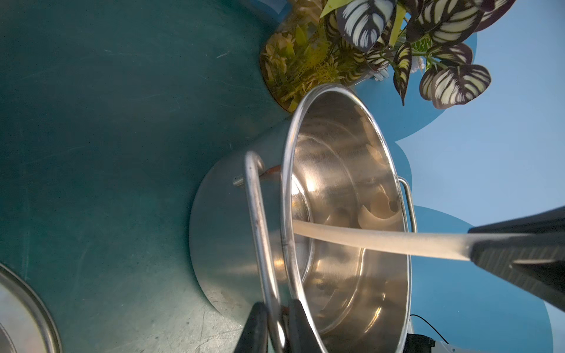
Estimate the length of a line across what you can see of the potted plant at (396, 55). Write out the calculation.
Physical span ≈ 29.1 cm
Endpoints: (260, 55), (472, 55)
Span in the image = 472 - 260 = 212 px
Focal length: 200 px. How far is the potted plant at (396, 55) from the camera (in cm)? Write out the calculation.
Distance = focal length * physical span / span in the image = 200 * 29.1 / 212 = 27.5 cm
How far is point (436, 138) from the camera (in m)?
0.606
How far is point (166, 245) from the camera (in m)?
0.212
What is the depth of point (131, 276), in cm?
18.8
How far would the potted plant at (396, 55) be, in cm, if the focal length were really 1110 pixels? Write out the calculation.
Distance = focal length * physical span / span in the image = 1110 * 29.1 / 212 = 152.4 cm
